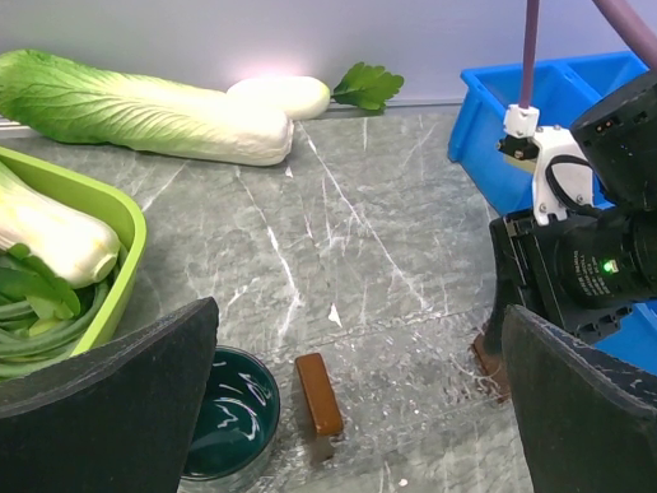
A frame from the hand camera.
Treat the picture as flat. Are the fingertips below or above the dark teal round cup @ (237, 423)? above
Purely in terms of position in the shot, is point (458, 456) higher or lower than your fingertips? lower
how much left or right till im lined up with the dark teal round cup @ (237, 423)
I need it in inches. left: 4.2in
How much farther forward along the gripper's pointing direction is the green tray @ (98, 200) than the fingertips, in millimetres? 221mm
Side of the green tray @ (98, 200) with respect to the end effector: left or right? left
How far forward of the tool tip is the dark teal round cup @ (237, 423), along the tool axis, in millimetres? 64mm
